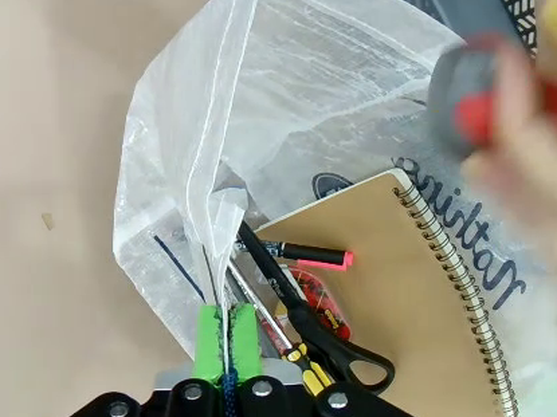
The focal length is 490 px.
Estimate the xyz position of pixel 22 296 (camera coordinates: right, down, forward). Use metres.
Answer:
(-0.192, 0.067, 0.327)

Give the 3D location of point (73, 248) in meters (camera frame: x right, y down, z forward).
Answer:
(-0.152, 0.030, 0.340)

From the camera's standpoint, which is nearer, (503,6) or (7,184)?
(7,184)

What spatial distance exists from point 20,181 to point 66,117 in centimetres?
6.0

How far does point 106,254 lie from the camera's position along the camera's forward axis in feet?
1.142

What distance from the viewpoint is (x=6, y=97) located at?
32.2 centimetres

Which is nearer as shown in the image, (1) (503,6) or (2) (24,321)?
(2) (24,321)

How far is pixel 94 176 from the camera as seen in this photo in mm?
345

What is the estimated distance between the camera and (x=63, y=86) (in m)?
0.336

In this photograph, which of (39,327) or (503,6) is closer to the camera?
(39,327)

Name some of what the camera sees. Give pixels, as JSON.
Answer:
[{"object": "brown spiral-bound notebook", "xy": [419, 306]}]

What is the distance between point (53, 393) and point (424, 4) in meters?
0.390

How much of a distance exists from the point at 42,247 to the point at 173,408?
0.936ft

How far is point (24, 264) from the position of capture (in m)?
0.328

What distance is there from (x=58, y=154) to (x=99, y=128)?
0.123 ft

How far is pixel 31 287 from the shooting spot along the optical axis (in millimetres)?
329

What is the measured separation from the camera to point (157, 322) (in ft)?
1.180

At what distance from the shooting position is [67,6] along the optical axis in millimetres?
335
